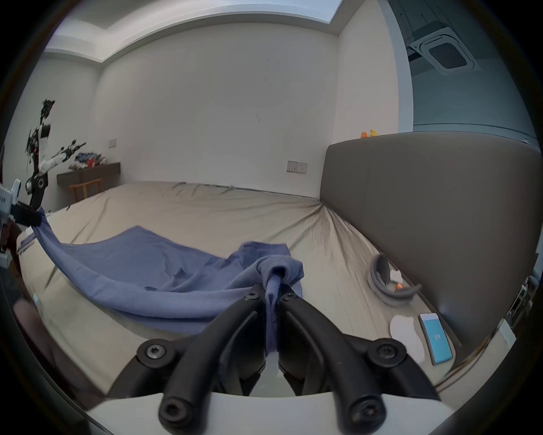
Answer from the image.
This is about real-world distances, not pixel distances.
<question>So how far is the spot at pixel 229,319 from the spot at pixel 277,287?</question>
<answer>4.5 cm</answer>
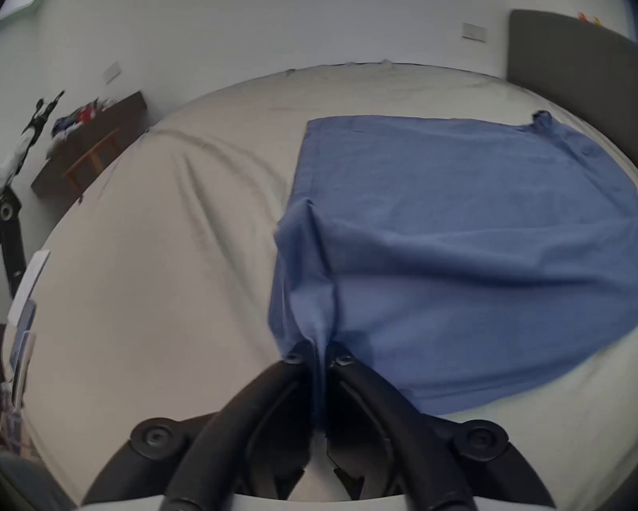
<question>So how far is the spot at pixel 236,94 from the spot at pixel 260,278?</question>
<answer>89.5 cm</answer>
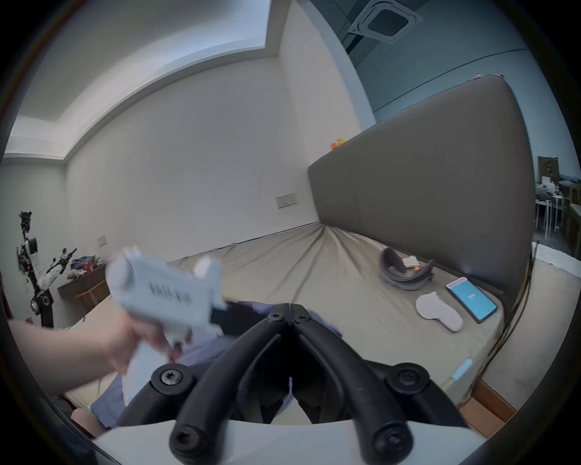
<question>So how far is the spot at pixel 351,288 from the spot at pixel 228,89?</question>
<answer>186.8 cm</answer>
